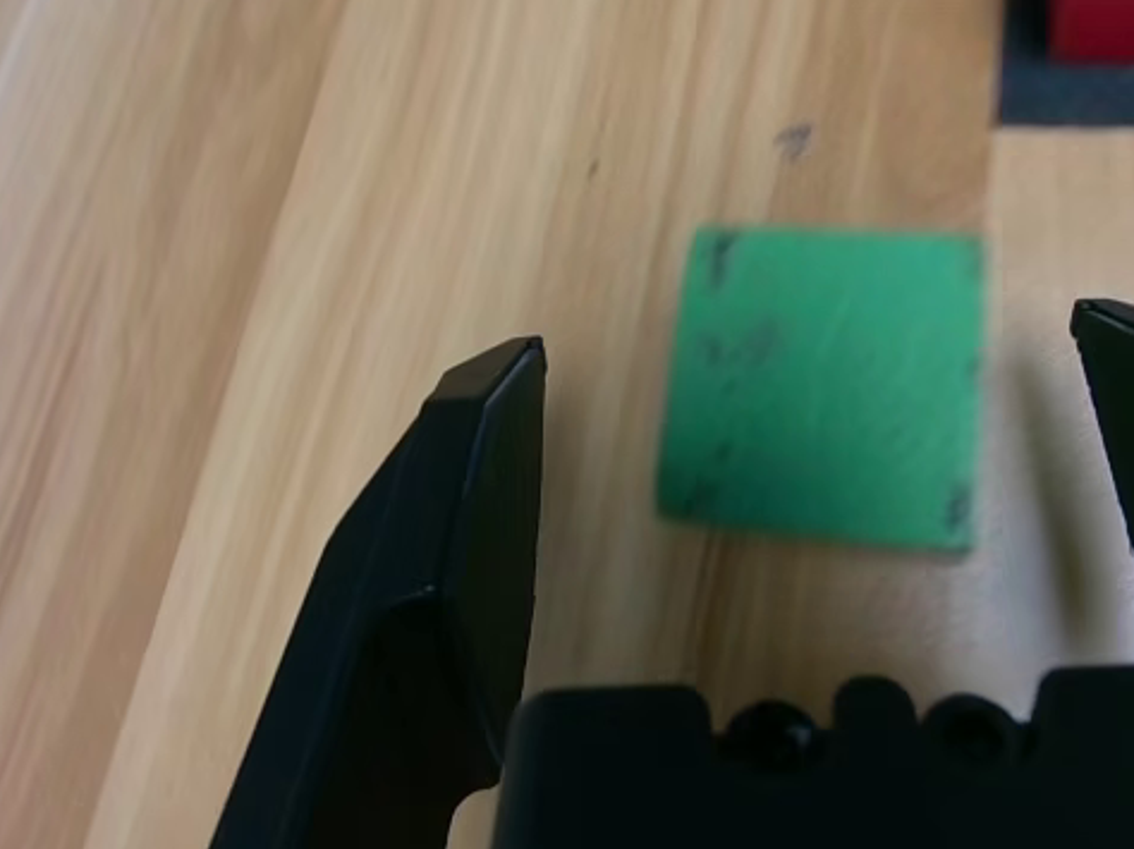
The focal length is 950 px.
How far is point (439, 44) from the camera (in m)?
0.194
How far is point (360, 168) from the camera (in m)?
0.188
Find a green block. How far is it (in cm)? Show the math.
Pixel: (805, 450)
Edge pixels: (671, 376), (979, 394)
Span in pixels = √((979 − 671)² + (394 − 376)²) = 309 px
Physical span ≈ 5.0 cm
Depth = focal length × physical span / span in pixels = 950 × 5.0 / 309 = 15.4 cm
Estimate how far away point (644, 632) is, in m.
0.150
